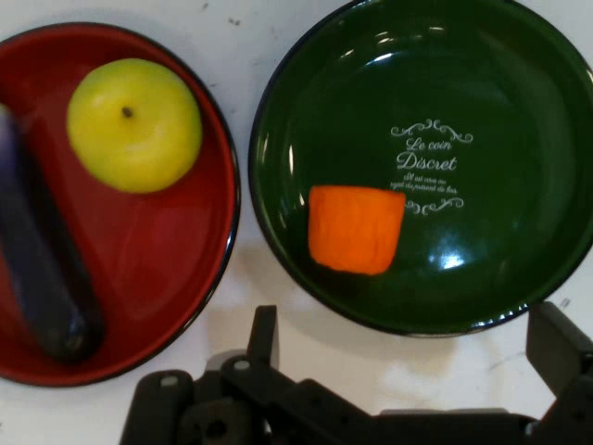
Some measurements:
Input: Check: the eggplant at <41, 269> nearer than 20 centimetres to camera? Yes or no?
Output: No
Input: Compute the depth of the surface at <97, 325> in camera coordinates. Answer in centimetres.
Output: 37.2 centimetres
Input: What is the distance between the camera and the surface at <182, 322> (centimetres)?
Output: 35.2 centimetres
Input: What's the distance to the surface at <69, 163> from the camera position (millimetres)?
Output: 411 millimetres
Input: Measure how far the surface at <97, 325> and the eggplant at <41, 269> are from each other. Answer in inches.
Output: 2.0 inches
